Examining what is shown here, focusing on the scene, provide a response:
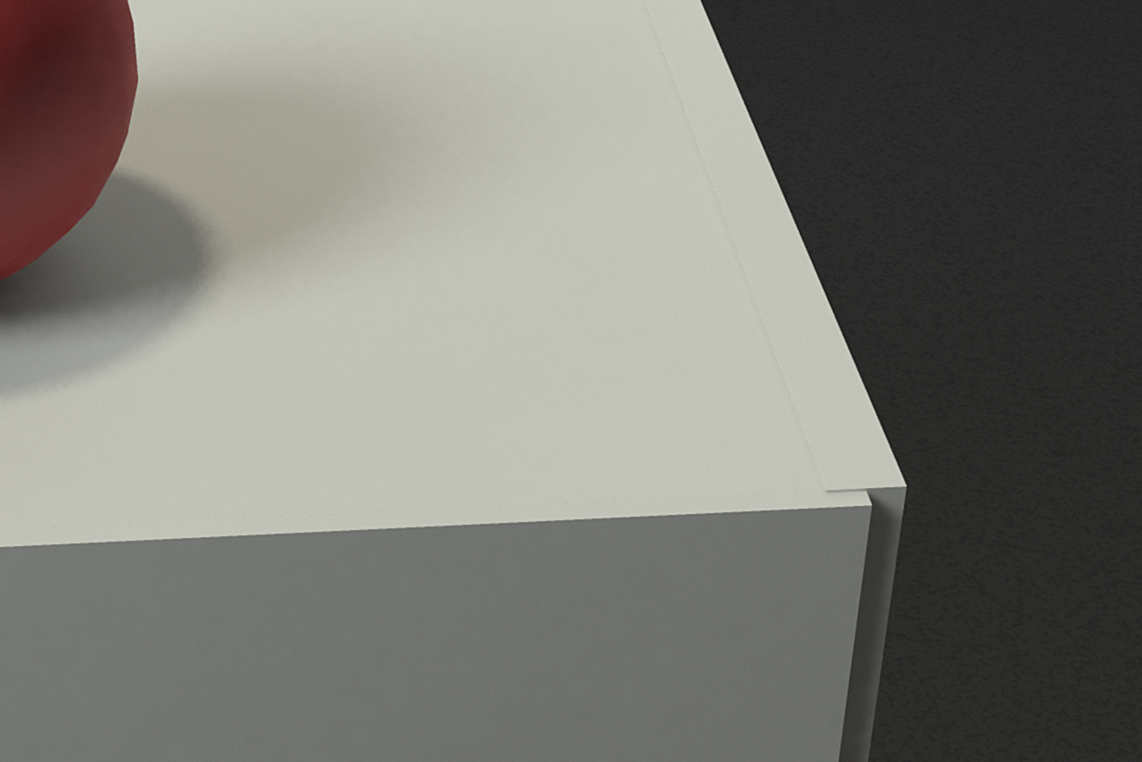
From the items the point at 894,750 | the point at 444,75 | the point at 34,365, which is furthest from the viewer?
the point at 894,750

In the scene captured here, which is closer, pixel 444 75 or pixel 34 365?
pixel 34 365

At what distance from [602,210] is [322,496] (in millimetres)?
97

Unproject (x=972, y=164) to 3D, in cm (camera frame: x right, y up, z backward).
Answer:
(29.7, 16.0, -161.6)

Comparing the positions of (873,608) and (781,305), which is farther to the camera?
(781,305)

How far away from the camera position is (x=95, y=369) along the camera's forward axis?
0.34 metres

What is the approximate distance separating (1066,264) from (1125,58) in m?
0.36

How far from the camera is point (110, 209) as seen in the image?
380 mm

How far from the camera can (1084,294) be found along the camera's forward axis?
1.46m

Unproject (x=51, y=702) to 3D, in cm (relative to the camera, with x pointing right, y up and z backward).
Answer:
(-7.5, -4.6, -31.5)

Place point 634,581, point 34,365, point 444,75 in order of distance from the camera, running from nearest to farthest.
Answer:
point 634,581, point 34,365, point 444,75

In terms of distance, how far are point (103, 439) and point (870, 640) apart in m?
0.12

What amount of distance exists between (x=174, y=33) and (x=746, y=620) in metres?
0.19

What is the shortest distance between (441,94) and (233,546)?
0.14 meters

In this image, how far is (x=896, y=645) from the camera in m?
1.15

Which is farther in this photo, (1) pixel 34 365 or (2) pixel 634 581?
(1) pixel 34 365

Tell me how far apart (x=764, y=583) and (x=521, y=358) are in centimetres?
5.5

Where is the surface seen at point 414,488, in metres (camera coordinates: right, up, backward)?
(-0.023, -0.015, -0.314)

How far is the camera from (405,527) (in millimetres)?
306

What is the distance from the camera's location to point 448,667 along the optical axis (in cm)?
32.1

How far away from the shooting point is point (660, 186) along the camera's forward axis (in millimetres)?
394

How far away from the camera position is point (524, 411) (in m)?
0.33

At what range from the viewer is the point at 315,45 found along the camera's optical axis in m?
0.44
